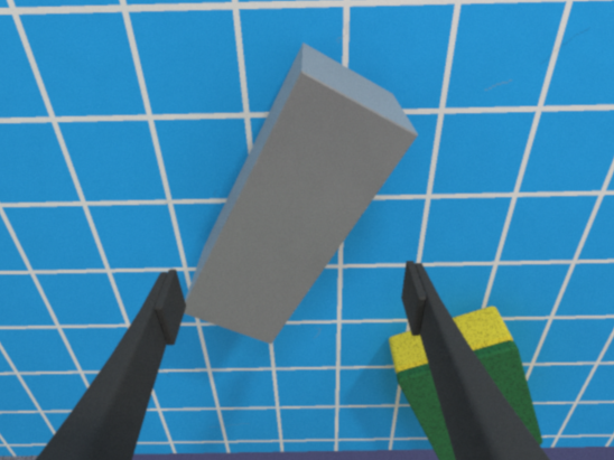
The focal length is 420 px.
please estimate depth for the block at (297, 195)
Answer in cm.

14 cm

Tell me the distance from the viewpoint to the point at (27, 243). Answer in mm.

207 mm

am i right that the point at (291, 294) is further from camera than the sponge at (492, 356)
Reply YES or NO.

NO

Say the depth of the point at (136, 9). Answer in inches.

6 in

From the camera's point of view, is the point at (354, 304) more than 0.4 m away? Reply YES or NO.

NO

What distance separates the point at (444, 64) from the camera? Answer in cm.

16 cm

